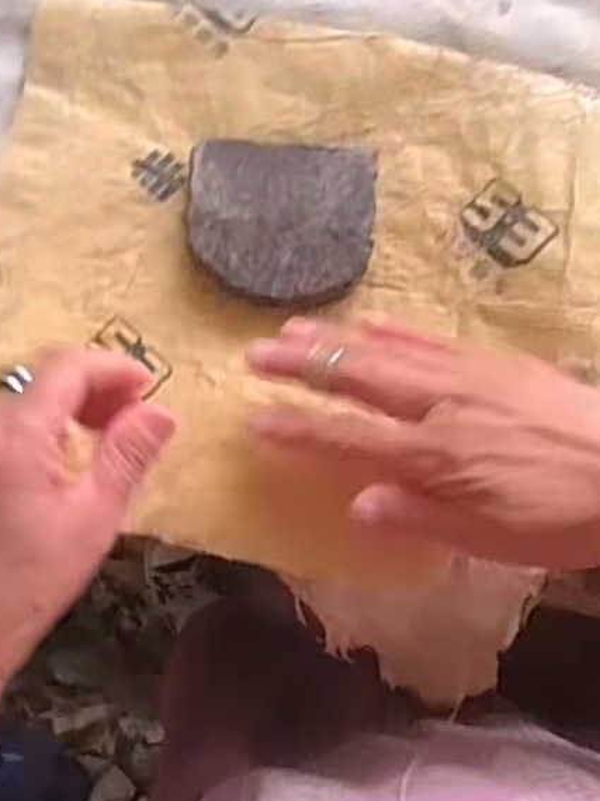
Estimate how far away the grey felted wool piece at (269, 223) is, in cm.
38.9
